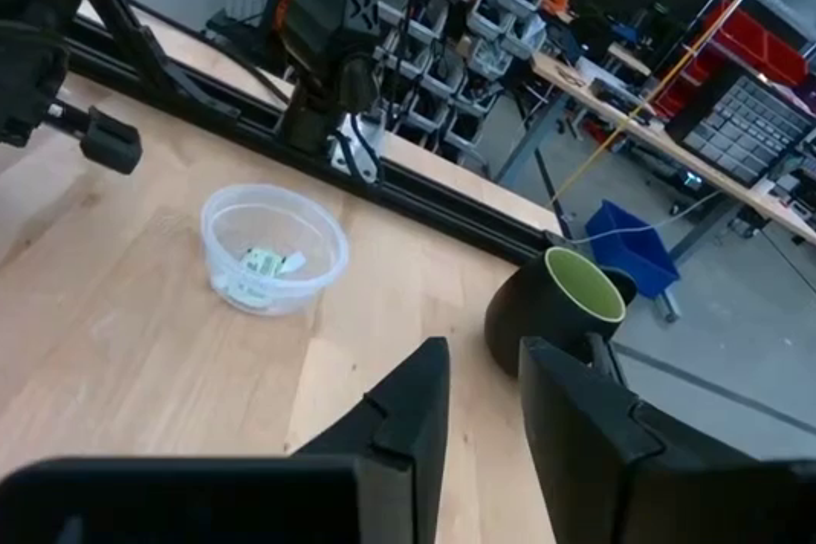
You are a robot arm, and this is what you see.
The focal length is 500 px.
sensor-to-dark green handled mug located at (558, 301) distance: 394 millimetres.
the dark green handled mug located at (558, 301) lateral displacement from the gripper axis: Right by 89 millimetres.
